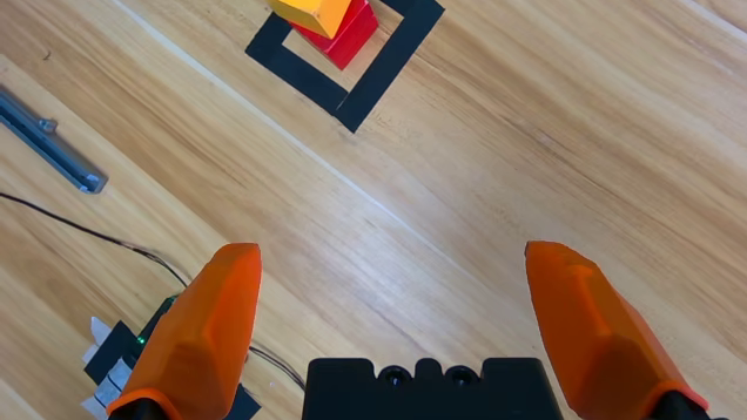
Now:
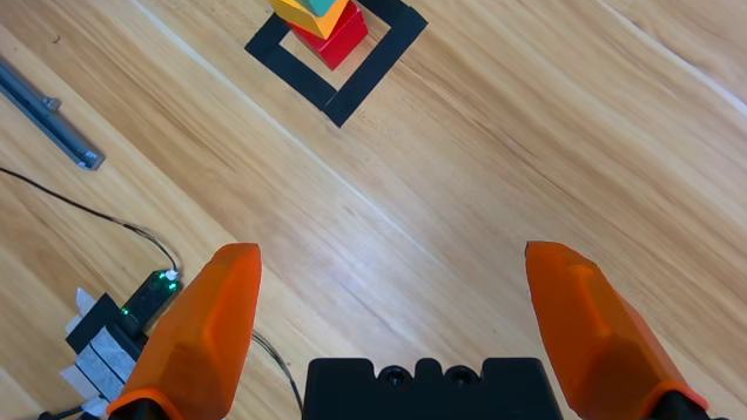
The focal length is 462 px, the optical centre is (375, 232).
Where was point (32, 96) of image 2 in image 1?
[27, 119]
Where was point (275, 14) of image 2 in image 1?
[274, 13]
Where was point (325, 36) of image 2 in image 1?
[331, 35]
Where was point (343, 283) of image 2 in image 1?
[367, 301]
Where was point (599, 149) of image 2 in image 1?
[646, 141]
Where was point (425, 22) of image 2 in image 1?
[442, 9]
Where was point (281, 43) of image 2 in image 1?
[284, 44]
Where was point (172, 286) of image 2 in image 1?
hidden
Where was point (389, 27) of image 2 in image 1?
[401, 17]
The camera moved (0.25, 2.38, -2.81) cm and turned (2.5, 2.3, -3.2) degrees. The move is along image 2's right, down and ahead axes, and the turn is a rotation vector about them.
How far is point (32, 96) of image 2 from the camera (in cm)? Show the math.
Match in image 1: (27, 119)
Lens distortion: small
Corrected for the turn = (27, 119) rotated by (-2.5, -2.3, 3.2) degrees = (8, 117)
Parallax in x = 8 - 32 = -24 px
Pixels from centre = 8 - 375 = -367 px
Depth = (focal length · move right - pixels from centre · move ahead) / parallax = (462 · 0.25 - (-367) · (-2.81)) / (-24) = (115.5 - 1031.27) / (-24) = -915.77 / (-24) = 38.2 cm
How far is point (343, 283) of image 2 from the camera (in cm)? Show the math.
Match in image 1: (367, 301)
Lens distortion: small
Corrected for the turn = (367, 301) rotated by (-2.5, -2.3, 3.2) degrees = (344, 321)
Parallax in y = 321 - 283 = 38 px
Pixels from centre = 321 - 232 = 89 px
Depth = (focal length · move down - pixels from centre · move ahead) / parallax = (462 · 2.38 - 89 · (-2.81)) / 38 = (1099.56 - (-250.09)) / 38 = 1349.65 / 38 = 35.5 cm
